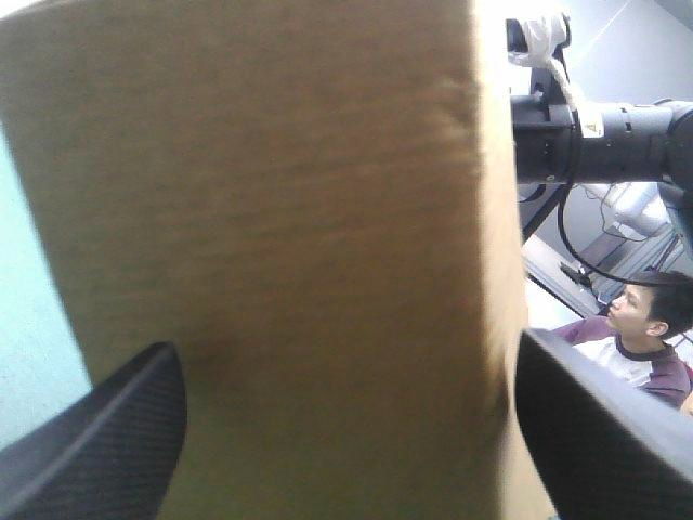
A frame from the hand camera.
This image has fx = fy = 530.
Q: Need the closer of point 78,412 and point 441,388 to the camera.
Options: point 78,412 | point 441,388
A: point 78,412
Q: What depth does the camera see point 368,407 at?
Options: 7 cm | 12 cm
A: 12 cm
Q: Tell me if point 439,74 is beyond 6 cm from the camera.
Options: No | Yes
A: Yes
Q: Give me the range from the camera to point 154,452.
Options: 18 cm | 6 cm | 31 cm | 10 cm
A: 10 cm
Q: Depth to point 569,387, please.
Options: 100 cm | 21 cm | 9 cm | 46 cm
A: 9 cm
